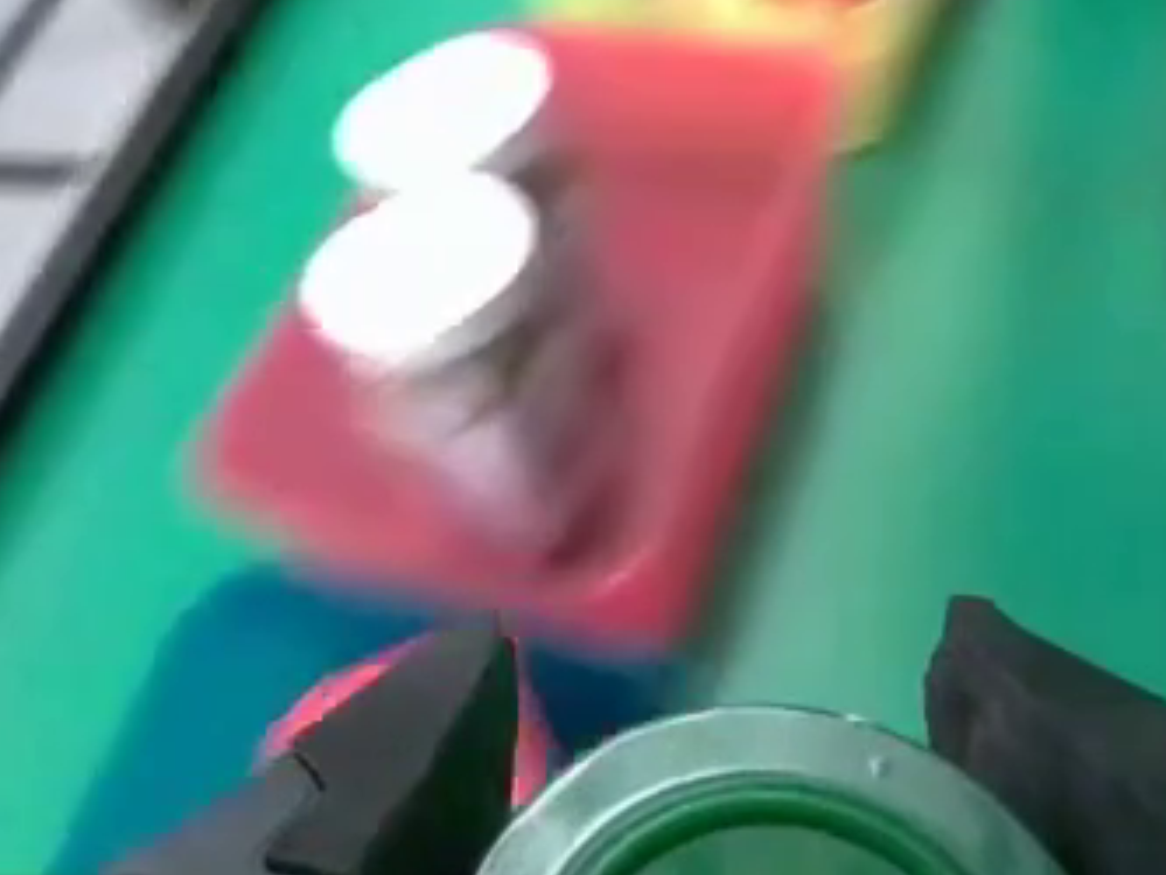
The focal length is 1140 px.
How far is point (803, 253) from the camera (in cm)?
37.3
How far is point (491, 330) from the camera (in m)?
0.265
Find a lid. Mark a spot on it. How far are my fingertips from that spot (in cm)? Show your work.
Where the fingertips would meet: at (719, 667), depth ~ 11.0 cm
Lid: at (411, 285), depth ~ 26.2 cm
Ahead = object depth - fingertip depth = 26.2 - 11.0 = 15.2 cm
Right of the fingertips ~ -5.7 cm
Down from the fingertips ~ -6.1 cm
Total distance = sqrt(ahead**2 + right**2 + down**2) = sqrt(15.2**2 + (-5.7)**2 + (-6.1)**2) = 17.3 cm
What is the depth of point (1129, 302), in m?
0.377
